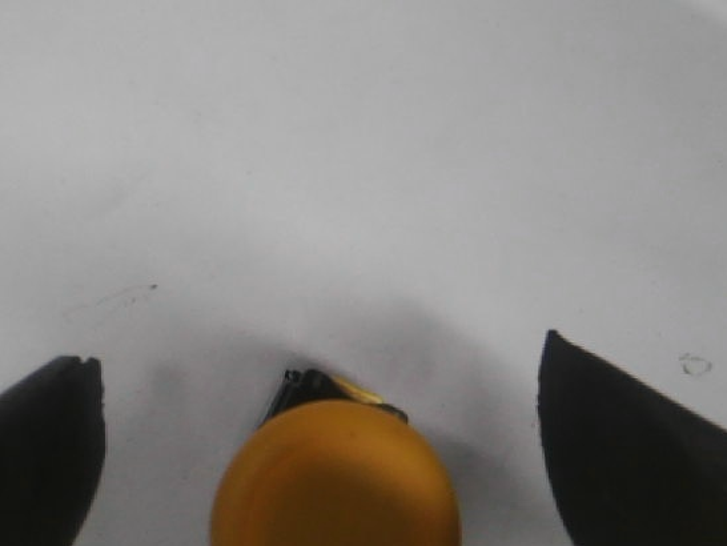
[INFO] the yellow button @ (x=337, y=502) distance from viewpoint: 3.9 in.
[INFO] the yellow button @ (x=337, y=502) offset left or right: Right by 0.1 in.
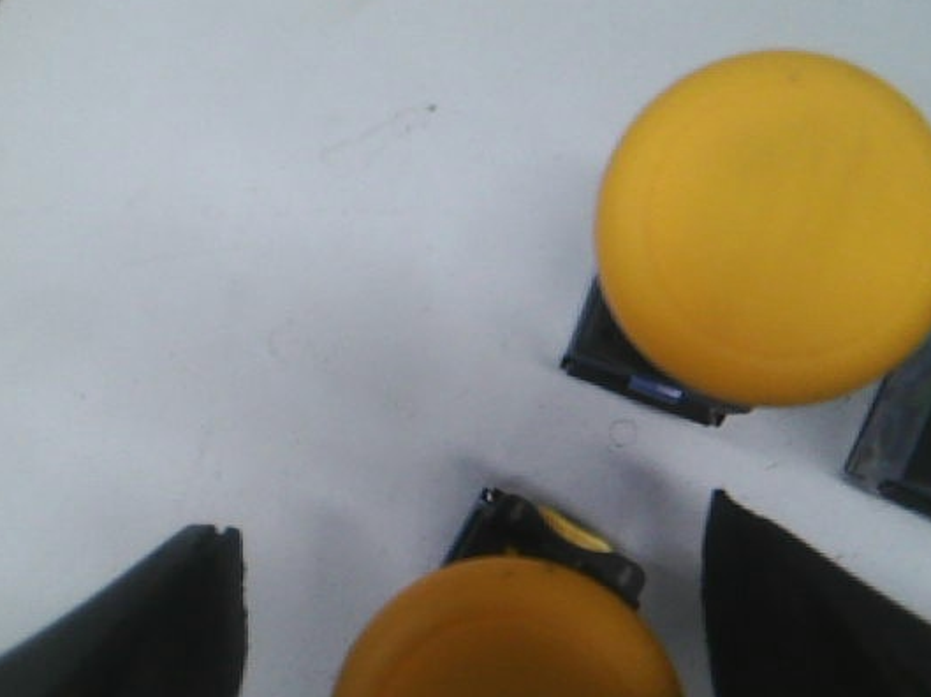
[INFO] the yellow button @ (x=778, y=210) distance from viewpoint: 3.6 in.
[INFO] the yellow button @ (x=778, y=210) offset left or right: Right by 1.3 in.
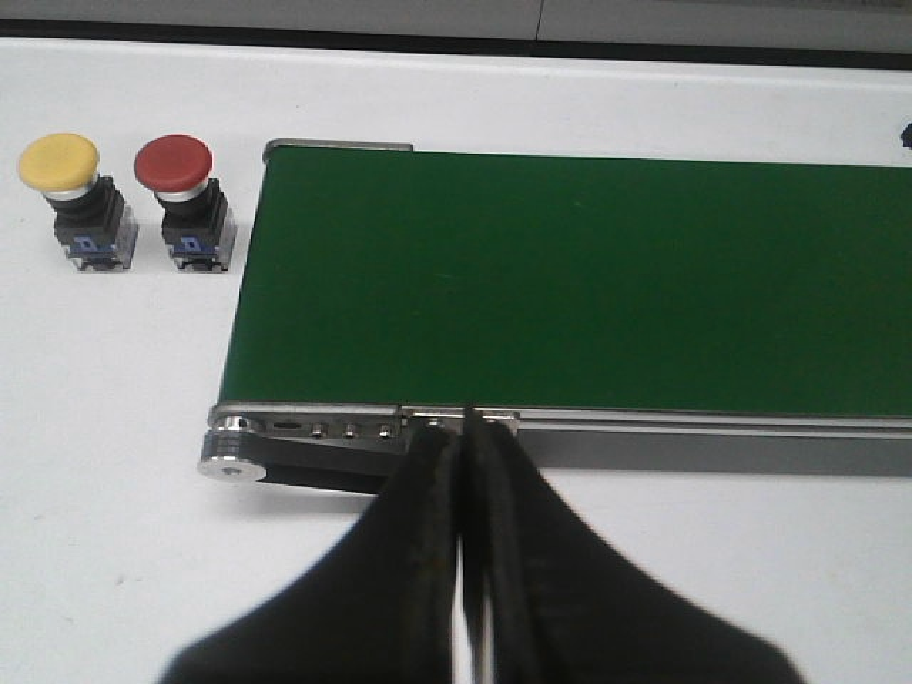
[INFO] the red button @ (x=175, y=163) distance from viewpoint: 14.2 in.
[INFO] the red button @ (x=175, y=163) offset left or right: Left by 5.5 in.
